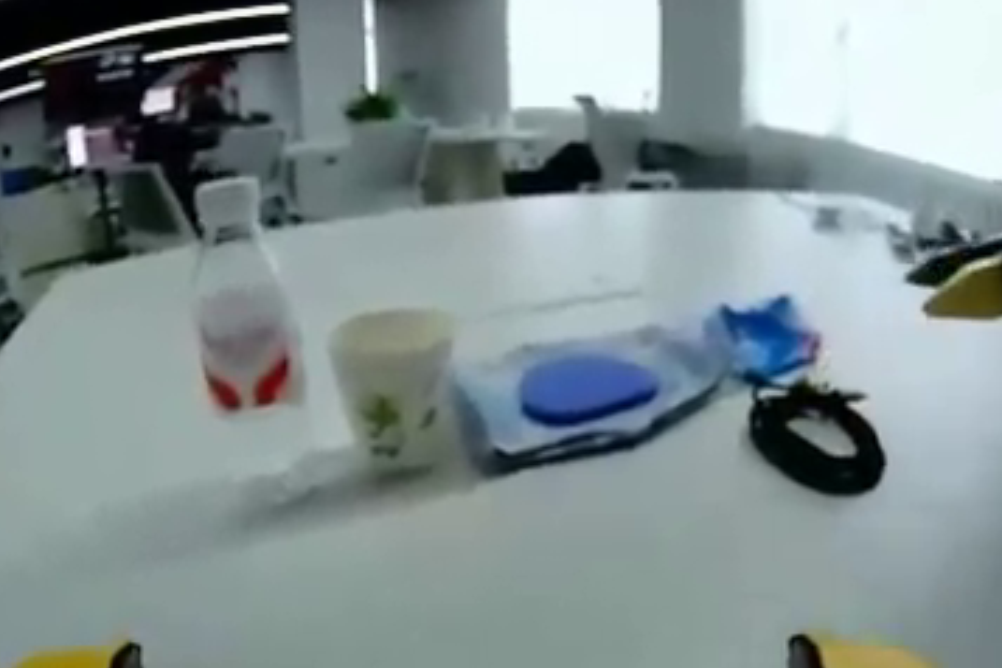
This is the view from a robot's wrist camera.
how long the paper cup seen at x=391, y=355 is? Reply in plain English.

A ruler laid along the paper cup seen at x=391, y=355 would read about 97 millimetres.

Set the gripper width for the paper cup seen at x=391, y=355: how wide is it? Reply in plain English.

The breadth of the paper cup seen at x=391, y=355 is about 60 millimetres.

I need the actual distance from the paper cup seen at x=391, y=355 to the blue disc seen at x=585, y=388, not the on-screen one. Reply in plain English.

The 3D distance between the paper cup seen at x=391, y=355 and the blue disc seen at x=585, y=388 comes to 162 millimetres.

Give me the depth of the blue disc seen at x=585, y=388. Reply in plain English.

Along the camera's viewing axis, the blue disc seen at x=585, y=388 is 410 millimetres out.

